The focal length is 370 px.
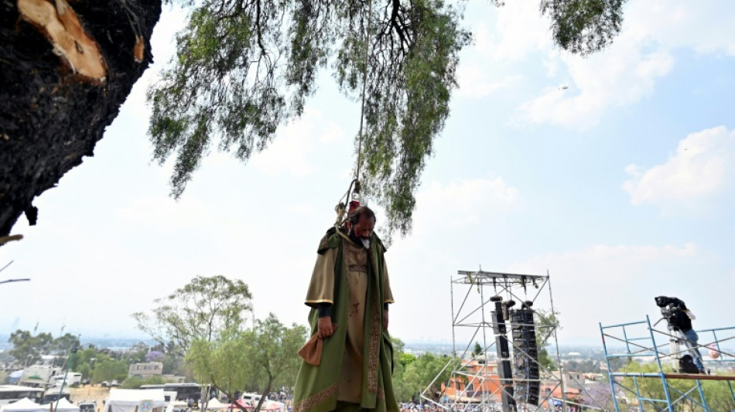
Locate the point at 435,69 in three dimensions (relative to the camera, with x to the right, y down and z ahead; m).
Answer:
(0.73, -1.47, 3.94)

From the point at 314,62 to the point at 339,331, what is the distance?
3981 mm

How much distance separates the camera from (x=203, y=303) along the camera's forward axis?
17.3 meters

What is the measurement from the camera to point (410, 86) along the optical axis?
12.5 feet

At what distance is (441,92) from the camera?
3939mm

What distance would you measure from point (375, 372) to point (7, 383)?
52.7 metres

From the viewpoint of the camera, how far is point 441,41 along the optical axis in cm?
407

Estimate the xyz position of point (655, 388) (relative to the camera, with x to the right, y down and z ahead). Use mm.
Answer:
(14780, 9364, 18734)

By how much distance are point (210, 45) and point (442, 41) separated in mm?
2475

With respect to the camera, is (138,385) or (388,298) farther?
(138,385)

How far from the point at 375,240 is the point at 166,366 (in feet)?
214

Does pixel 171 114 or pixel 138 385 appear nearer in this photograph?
pixel 171 114

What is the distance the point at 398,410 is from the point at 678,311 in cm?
642

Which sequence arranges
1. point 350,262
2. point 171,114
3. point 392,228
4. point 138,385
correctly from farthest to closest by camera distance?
1. point 138,385
2. point 392,228
3. point 171,114
4. point 350,262

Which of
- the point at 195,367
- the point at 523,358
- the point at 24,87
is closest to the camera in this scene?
the point at 24,87

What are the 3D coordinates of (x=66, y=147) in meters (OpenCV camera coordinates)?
(-1.12, -0.22, 1.36)

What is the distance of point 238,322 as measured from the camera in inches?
659

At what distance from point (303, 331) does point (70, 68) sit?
53.1 feet

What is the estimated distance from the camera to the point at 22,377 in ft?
117

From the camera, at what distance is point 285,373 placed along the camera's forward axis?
15.8 meters

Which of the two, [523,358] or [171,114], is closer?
[171,114]

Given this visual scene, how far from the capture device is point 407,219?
459 cm

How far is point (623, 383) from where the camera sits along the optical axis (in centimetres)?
2356
